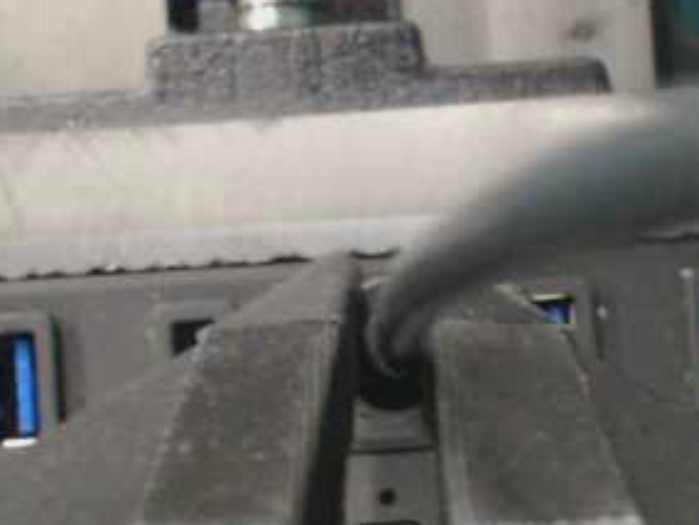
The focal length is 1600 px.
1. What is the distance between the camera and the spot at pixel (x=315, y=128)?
183 mm.
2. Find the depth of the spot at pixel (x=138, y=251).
181 mm.
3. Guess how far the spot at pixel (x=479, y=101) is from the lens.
184 mm.
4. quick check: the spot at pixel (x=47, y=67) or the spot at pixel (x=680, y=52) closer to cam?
The spot at pixel (x=47, y=67).
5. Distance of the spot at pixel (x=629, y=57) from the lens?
198 mm.
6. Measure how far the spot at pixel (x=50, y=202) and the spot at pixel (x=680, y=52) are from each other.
95 mm.
